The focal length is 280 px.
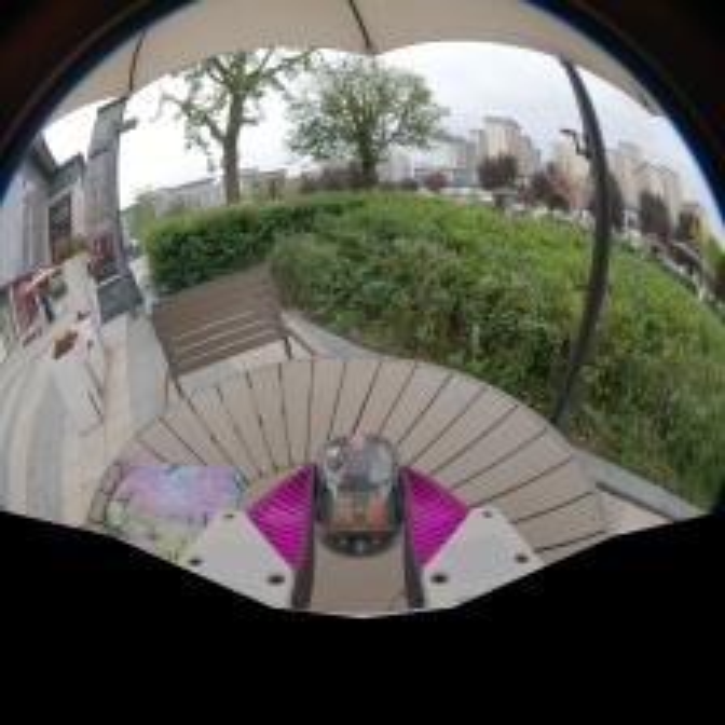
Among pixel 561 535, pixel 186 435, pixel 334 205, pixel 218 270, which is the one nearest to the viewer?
pixel 561 535

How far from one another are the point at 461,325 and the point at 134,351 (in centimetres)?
325.3

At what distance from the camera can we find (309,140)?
4.477 metres

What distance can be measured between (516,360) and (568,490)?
4.232 feet

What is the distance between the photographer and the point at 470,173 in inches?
181.93

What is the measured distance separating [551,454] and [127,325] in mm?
4724

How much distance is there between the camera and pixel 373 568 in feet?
0.825

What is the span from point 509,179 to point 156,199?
667.6 centimetres

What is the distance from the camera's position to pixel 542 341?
4.341 feet

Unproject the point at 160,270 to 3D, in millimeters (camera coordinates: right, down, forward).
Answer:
(-2322, -1045, 2490)

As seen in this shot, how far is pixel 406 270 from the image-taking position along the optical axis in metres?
2.046

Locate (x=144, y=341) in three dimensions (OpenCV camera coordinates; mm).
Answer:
(-2544, -233, 2545)

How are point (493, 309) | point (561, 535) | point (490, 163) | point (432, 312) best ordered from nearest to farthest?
point (561, 535)
point (493, 309)
point (432, 312)
point (490, 163)

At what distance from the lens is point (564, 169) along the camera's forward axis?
9.787 feet

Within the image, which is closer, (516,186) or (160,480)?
(160,480)

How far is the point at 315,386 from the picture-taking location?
53.5 centimetres

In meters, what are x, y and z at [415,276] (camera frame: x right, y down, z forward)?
(0.388, -0.621, 1.990)

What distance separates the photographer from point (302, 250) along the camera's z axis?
2477 millimetres

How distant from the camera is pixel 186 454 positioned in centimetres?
39.0

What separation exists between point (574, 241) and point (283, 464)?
3.554 m

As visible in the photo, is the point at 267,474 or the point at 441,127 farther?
the point at 441,127

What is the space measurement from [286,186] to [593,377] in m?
5.990

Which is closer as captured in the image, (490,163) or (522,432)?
(522,432)
